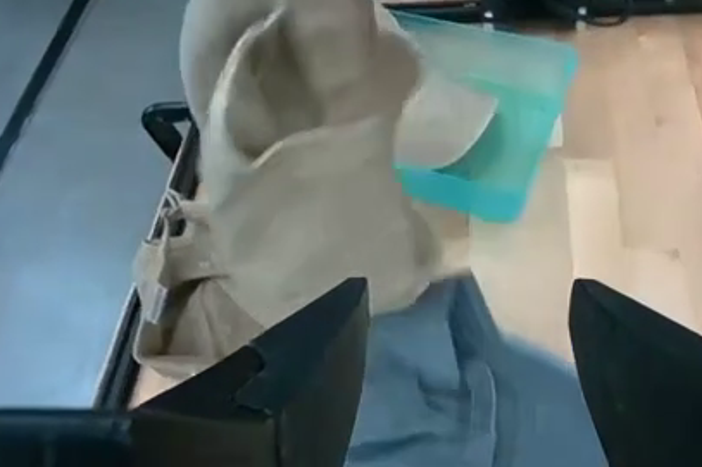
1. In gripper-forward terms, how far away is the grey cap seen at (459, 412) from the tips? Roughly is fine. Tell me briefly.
21 cm in the pointing direction.
